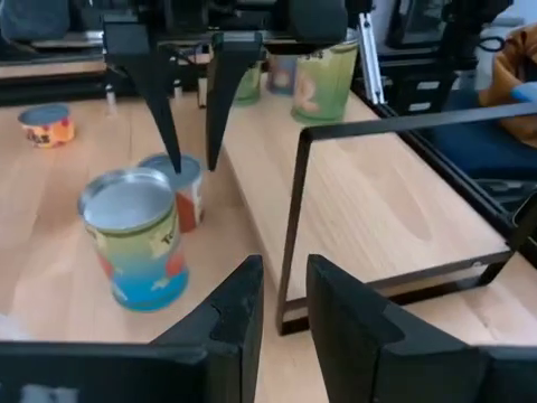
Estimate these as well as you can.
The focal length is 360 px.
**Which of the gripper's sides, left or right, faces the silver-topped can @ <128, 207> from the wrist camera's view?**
left

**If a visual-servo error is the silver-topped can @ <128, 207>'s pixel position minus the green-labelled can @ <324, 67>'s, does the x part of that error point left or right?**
left

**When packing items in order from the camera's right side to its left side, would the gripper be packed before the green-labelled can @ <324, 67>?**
no

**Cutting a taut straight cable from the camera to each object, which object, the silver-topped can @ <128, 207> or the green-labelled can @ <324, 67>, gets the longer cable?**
the green-labelled can

